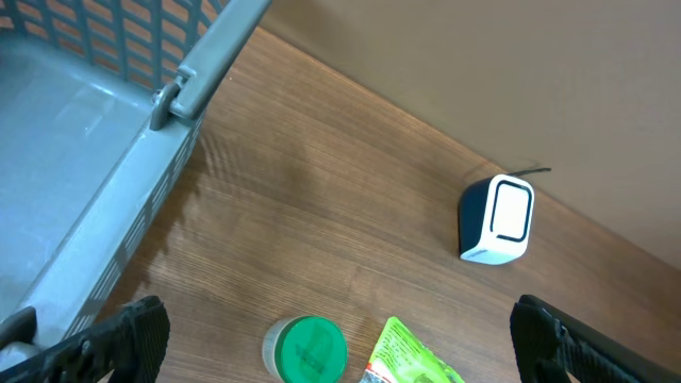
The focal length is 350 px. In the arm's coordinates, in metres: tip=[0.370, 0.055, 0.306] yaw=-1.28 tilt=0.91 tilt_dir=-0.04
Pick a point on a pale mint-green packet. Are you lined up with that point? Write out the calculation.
Pale mint-green packet: pixel (402, 362)
Going straight down, the gripper lands at: (222, 325)
Error right in the image: about 0.212 m
Error up in the image: about -0.037 m
Image right, in the arm's axes = (cos(yaw), sin(yaw)) = (cos(-1.28), sin(-1.28)) = (0.287, -0.958)
Image up, in the arm's axes = (-sin(yaw), cos(yaw)) = (0.958, 0.287)
Move = error right * image right + error up * image up = 0.212 * (0.287, -0.958) + (-0.037) * (0.958, 0.287) = (0.025, -0.214) m
New position = tip + move = (0.370, 0.055) + (0.025, -0.214) = (0.395, -0.159) m
Length of the move = sqrt(0.025^2 + (-0.214)^2) = 0.215 m
Lined up (within 0.02 m)? 0.215 >= 0.02, so no
